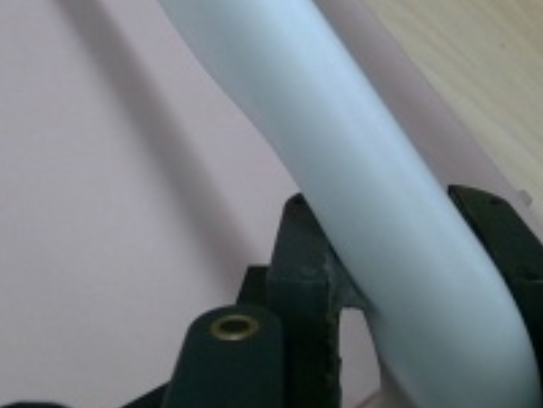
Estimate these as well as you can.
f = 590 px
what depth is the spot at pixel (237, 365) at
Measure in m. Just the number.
0.066
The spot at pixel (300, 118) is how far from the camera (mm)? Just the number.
79
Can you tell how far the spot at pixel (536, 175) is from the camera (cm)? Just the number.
30.9
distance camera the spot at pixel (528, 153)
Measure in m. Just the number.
0.314
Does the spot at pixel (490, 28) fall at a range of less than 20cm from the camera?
Nope.
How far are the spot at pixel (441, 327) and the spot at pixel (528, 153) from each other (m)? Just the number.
0.273
